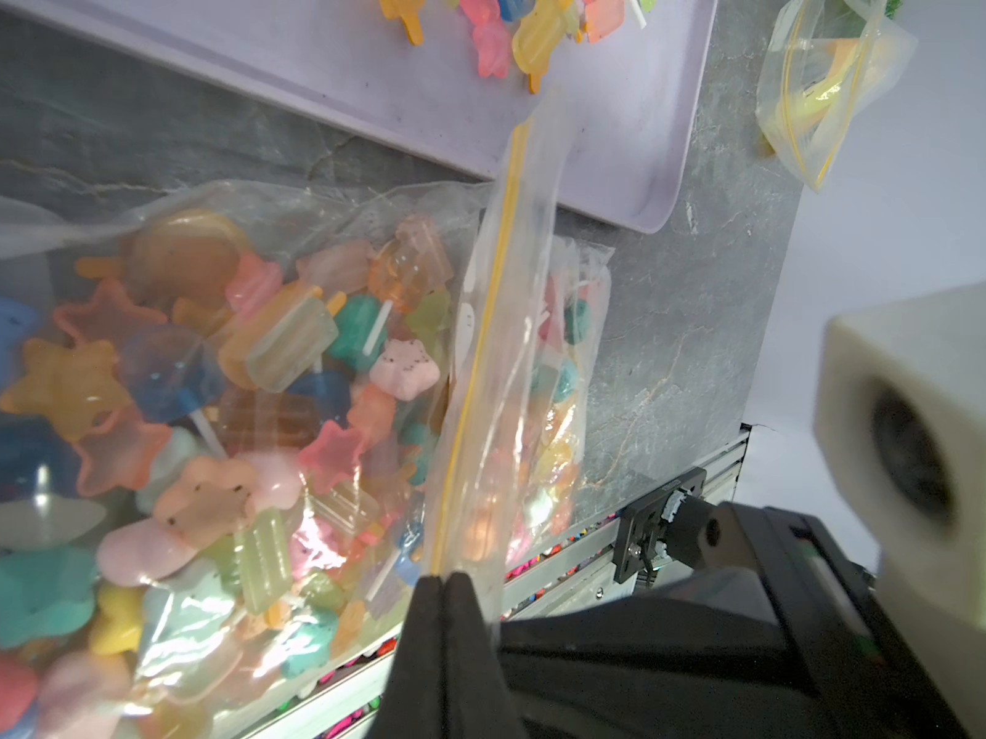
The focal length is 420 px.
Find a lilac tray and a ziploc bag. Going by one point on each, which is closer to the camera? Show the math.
Lilac tray: at (318, 57), depth ≈ 11.8 cm
Ziploc bag: at (840, 52), depth ≈ 31.6 cm
Compare the depths: 11.8 < 31.6
Answer: lilac tray
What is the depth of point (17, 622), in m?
0.09
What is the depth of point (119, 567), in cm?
9.5
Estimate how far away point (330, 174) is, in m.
0.13
